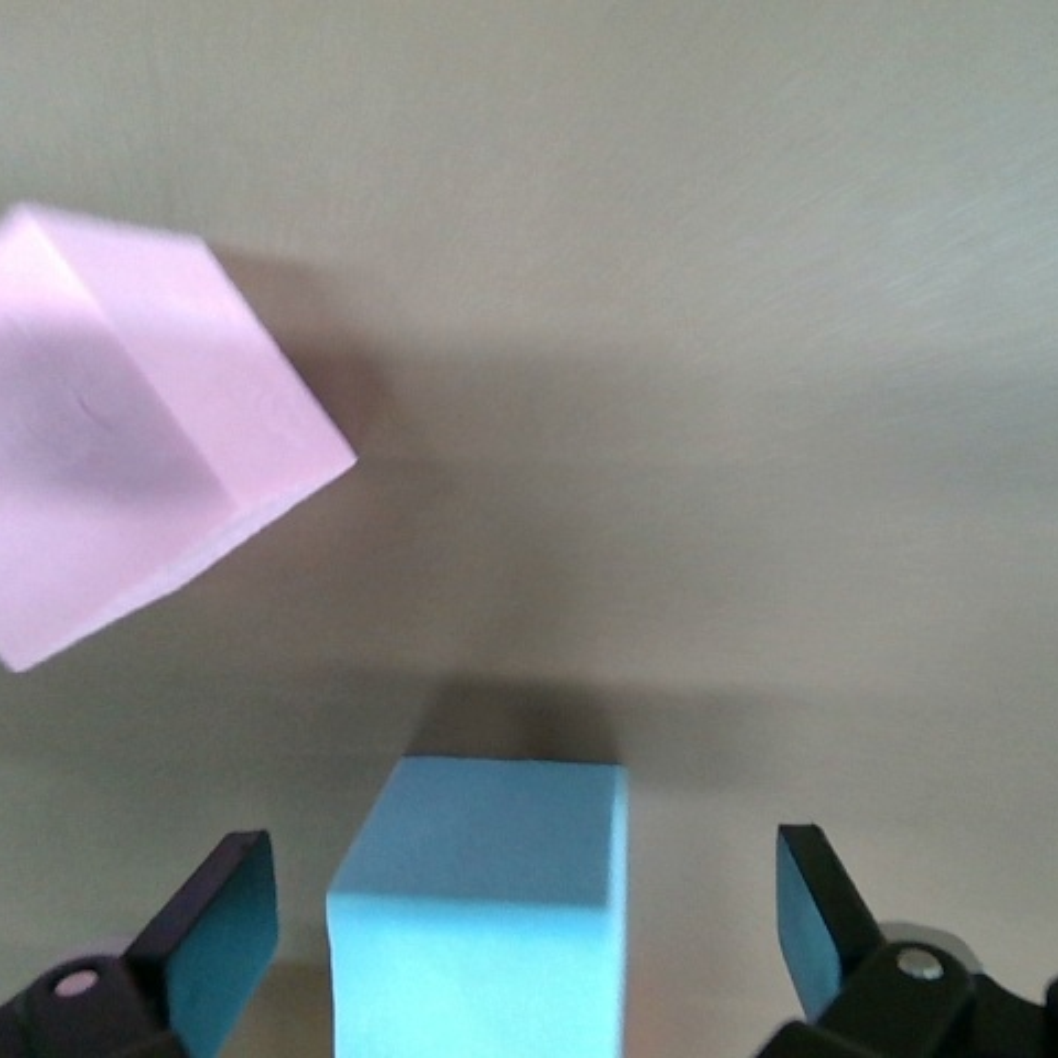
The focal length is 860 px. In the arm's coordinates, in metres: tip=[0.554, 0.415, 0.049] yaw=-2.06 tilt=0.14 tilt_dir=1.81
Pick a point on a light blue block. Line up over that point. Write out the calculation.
Light blue block: at (486, 893)
Spot straight below the gripper: (561, 718)
Gap right in the picture ~ -0.008 m
Gap up in the picture ~ -0.010 m
Picture right, in the arm's axes = (cos(yaw), sin(yaw)) = (cos(-2.06), sin(-2.06)) = (-0.470, -0.883)
Picture up, in the arm's axes = (-sin(yaw), cos(yaw)) = (0.883, -0.470)
Move = gap right * picture right + gap up * picture up = -0.008 * (-0.470, -0.883) + (-0.010) * (0.883, -0.470) = (-0.005, 0.012) m
Target = tip + move = (0.554, 0.415) + (-0.005, 0.012) = (0.549, 0.427) m
Distance to move = sqrt((-0.005)**2 + 0.012**2) = 0.013 m
Already lined up (within 0.02 m)? 0.013 < 0.02, so yes
